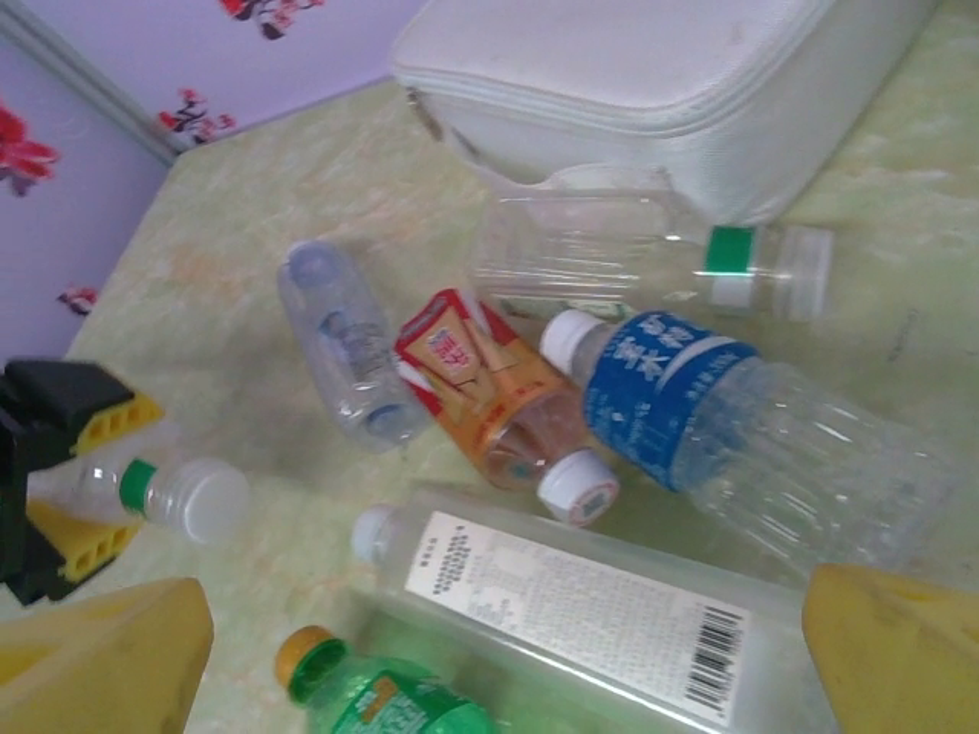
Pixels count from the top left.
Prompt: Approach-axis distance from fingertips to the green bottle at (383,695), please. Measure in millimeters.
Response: 82 mm

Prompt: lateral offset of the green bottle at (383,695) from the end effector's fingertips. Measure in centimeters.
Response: 4.4 cm left

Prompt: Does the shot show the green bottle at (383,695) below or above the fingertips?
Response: Below

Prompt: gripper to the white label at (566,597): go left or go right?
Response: Right

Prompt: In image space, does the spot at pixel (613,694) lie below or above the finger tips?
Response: Below

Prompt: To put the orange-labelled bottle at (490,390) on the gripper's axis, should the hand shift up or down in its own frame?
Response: Down

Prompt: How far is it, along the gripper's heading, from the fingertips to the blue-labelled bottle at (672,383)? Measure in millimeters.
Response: 126 mm

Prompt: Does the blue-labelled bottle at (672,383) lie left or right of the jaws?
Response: Right

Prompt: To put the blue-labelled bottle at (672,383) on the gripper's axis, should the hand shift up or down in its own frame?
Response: Down

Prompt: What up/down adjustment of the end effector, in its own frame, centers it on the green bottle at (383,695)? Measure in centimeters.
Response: 13.4 cm down

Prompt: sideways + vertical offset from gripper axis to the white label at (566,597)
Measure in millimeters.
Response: 23 mm right / 85 mm down

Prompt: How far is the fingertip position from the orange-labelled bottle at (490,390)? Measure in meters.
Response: 0.171 m

